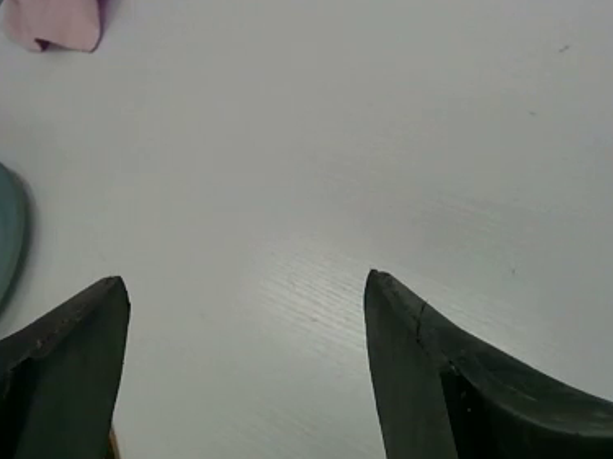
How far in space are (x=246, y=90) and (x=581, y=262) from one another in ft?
0.944

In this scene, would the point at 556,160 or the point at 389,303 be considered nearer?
the point at 389,303

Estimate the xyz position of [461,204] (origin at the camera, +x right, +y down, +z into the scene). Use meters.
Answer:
(0.098, -0.016, 0.418)

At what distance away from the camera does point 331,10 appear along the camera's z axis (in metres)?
0.520

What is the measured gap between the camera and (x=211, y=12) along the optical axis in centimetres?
58.1

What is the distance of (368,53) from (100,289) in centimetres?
39.8

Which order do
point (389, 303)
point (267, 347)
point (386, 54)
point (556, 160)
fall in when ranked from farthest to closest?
point (386, 54) > point (267, 347) > point (556, 160) > point (389, 303)

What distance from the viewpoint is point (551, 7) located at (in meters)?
0.439

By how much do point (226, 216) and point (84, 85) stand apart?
0.245m

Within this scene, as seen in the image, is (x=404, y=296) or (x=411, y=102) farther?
(x=411, y=102)

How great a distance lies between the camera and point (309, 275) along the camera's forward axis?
447 millimetres

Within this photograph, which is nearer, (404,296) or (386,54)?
(404,296)

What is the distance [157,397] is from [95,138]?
25.6 cm

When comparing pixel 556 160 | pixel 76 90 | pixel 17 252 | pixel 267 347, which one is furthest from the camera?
pixel 76 90

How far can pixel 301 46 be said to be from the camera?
20.43 inches

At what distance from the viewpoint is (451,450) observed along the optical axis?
0.082 m

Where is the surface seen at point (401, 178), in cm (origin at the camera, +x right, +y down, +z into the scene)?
(6.4, -3.5, 44.2)

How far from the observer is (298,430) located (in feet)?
1.367

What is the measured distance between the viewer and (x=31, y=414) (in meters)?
0.087

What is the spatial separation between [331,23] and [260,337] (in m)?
0.254

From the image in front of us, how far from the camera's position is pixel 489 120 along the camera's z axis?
0.429 m

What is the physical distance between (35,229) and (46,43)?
8.98 inches

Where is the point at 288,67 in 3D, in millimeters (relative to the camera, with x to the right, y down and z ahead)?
(-15, -131, 517)
